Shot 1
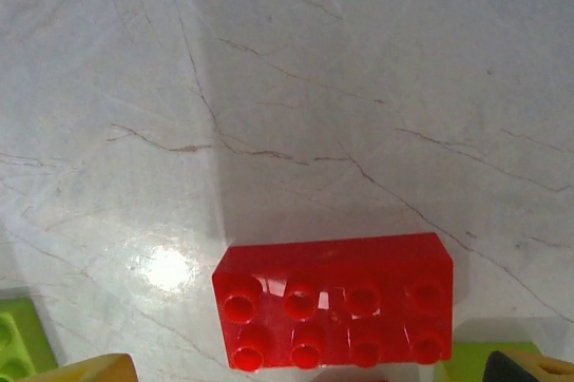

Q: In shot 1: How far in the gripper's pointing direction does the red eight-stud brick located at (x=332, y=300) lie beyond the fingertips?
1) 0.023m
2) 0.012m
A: 1
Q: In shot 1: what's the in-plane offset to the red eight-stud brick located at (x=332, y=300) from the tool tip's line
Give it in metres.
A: Right: 0.006m, then up: 0.003m.
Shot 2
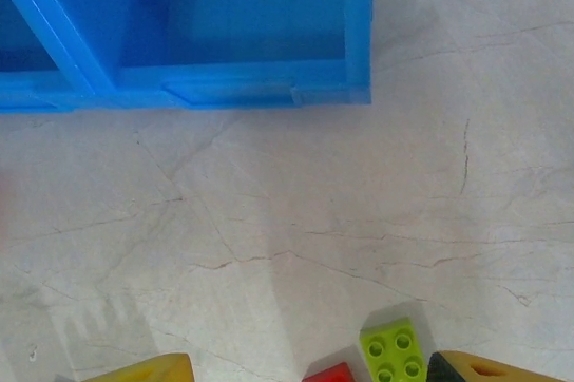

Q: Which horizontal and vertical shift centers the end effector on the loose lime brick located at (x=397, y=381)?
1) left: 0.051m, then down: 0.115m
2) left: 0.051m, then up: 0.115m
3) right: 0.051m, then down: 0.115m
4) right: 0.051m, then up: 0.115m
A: 3
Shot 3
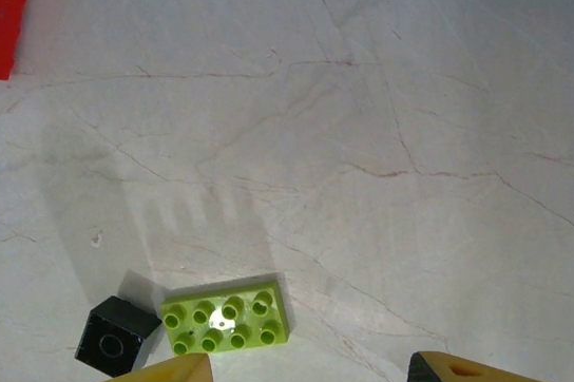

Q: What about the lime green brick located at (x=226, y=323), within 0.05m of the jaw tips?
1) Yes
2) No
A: 2
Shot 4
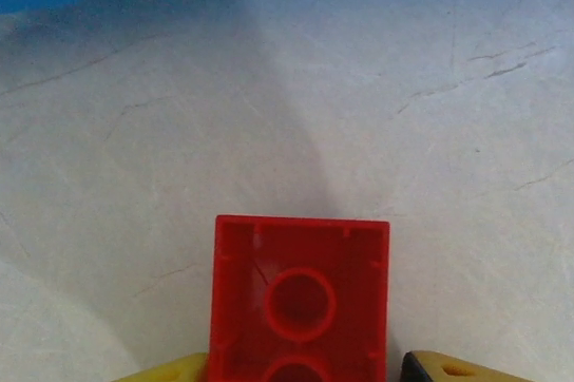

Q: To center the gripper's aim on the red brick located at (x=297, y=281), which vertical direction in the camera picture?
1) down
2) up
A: 2
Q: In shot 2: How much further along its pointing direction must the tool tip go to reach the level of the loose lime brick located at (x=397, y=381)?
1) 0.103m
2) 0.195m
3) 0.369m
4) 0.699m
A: 1
